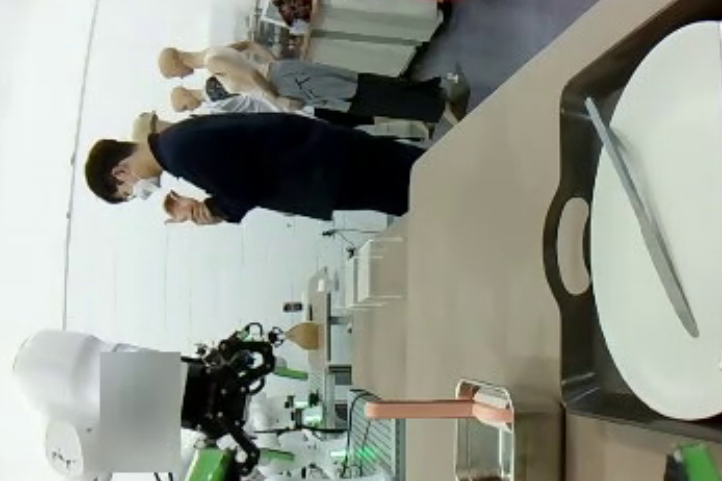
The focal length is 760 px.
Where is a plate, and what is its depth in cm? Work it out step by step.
Location: (666, 121)
Edges: (683, 419), (719, 56)
Span in the image = √((719 − 683)² + (419 − 56)²) = 365 px
Real span ≈ 23.6 cm
Depth = focal length × real span ÷ span in the image = 760 × 23.6 ÷ 365 = 49.1 cm
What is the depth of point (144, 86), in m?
4.27
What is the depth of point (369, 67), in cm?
457.7
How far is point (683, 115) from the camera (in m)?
0.50
